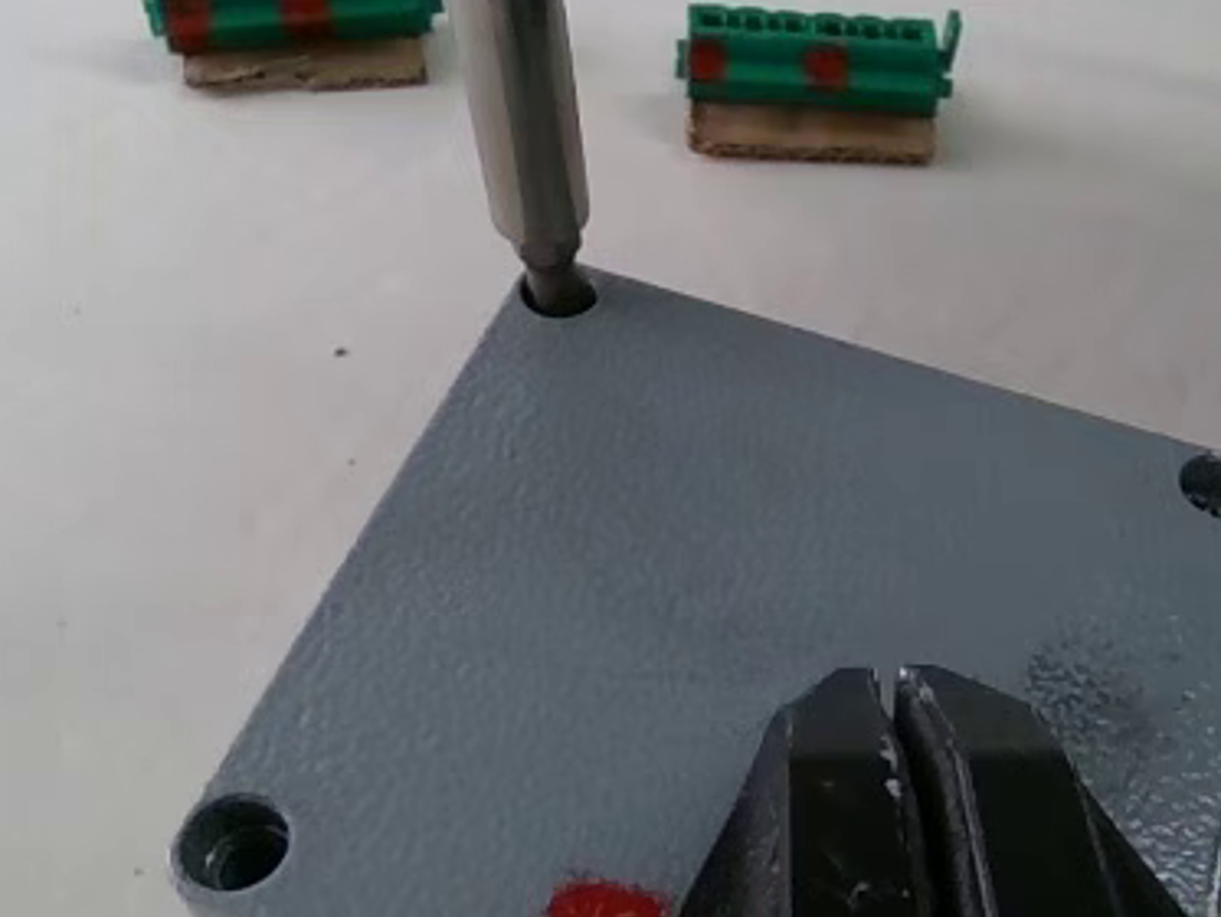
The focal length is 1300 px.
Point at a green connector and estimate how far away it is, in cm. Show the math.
Position in the image: (744, 57)
Edges: (679, 56), (951, 64)
Apparent span = √((951 - 679)² + (64 - 56)²) = 272 px
Physical span ≈ 4.9 cm
Depth = focal length · physical span / apparent span = 1300 · 4.9 / 272 = 23.4 cm
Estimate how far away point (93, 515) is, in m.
0.18
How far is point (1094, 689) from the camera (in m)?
0.11
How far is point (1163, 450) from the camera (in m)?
0.12
